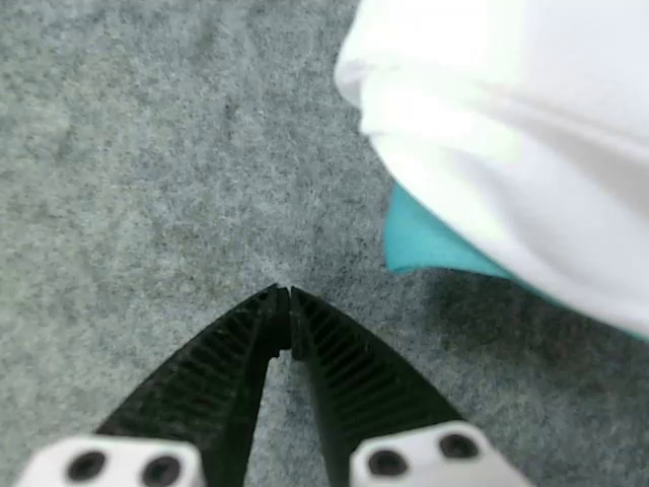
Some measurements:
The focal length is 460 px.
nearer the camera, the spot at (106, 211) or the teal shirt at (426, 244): The teal shirt at (426, 244).
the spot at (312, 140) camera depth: 14 centimeters.
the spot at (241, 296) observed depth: 14 centimeters.
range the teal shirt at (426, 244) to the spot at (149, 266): 9 centimeters.
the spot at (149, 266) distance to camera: 14 centimeters.
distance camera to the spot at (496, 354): 14 centimeters.
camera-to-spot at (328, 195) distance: 14 centimeters.
